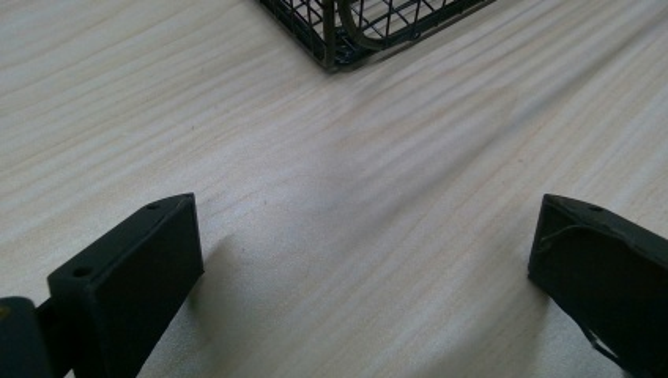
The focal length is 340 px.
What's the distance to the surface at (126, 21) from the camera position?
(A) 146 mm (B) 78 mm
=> A
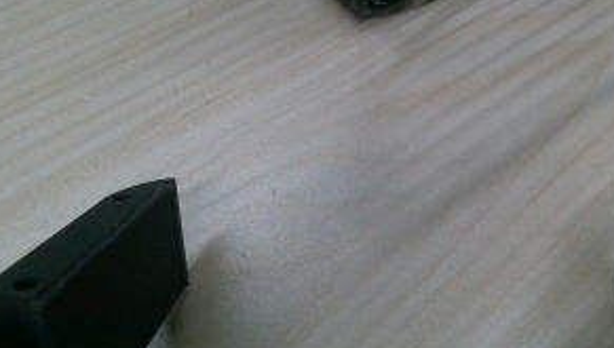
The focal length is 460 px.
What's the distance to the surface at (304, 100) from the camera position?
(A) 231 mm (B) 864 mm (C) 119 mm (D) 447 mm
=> C
